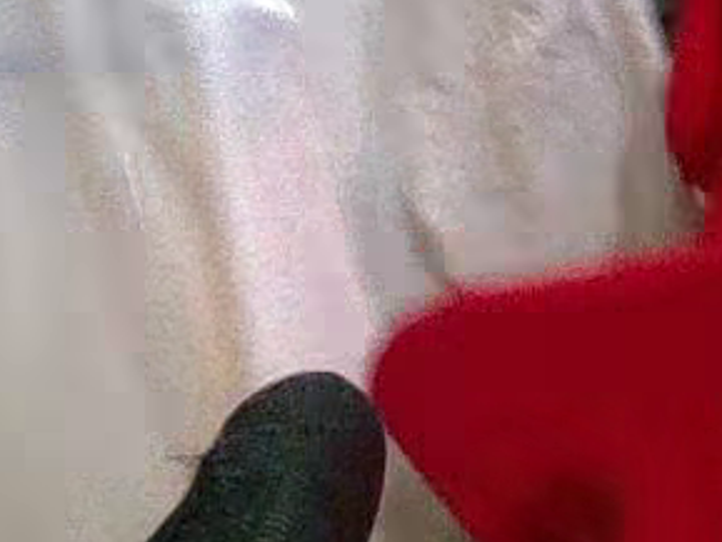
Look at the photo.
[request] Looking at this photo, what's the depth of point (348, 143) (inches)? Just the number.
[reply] 13.6
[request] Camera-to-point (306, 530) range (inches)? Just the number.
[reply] 2.9
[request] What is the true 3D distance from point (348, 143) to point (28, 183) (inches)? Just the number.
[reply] 5.0
